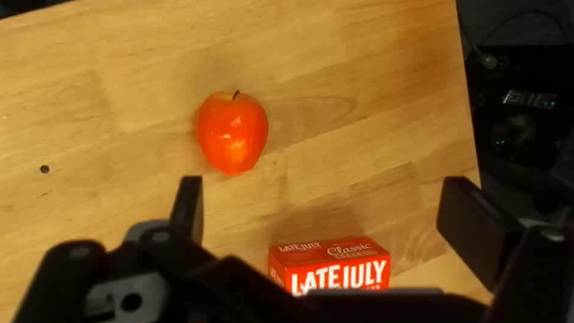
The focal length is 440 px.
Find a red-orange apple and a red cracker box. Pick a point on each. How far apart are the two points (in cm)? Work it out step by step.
Red-orange apple: at (232, 133), depth ≈ 43.4 cm
Red cracker box: at (335, 266), depth ≈ 50.8 cm
Gap across the image ≈ 18.9 cm
Depth gap = 50.8 − 43.4 = 7.4 cm
Distance = √(gap across the image² + depth gap²) = √(18.9² + 7.4²) = 20.3 cm
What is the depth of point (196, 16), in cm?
47.1
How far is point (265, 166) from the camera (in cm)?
52.6
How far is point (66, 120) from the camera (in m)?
0.46
